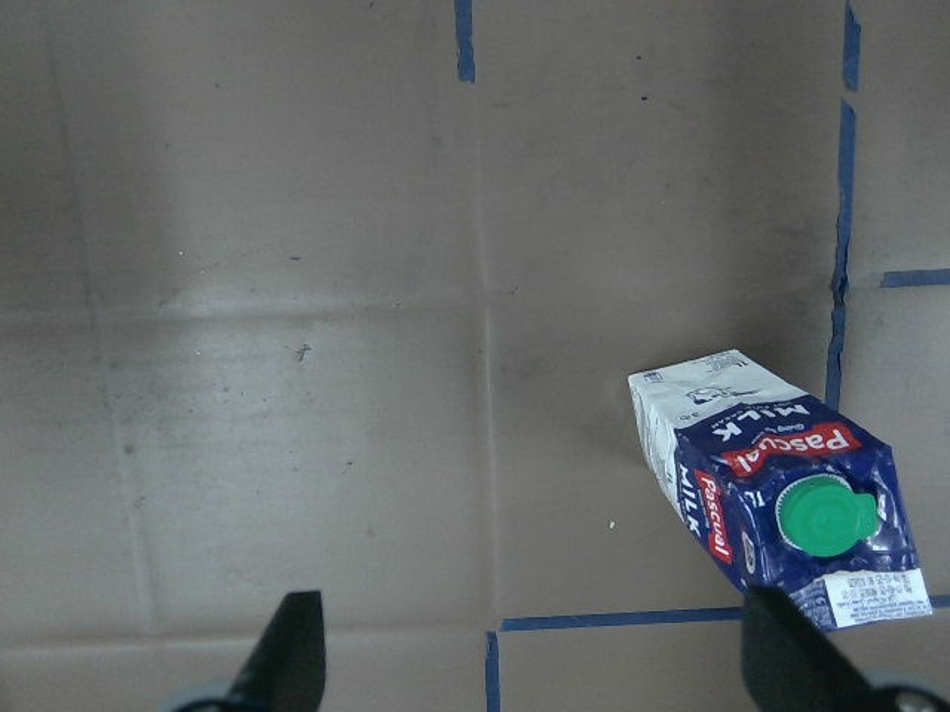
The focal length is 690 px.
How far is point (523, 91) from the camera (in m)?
0.426
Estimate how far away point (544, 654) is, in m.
0.505
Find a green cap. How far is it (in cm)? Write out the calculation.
Position in the image: (823, 518)
Endpoints: (778, 516), (876, 516)
Size in pixels = 876 − 778 = 98 px
Physical size ≈ 3.8 cm
Depth = focal length × physical size / size in pixels = 690 × 3.8 / 98 = 26.8 cm
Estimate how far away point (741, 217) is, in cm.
44.4
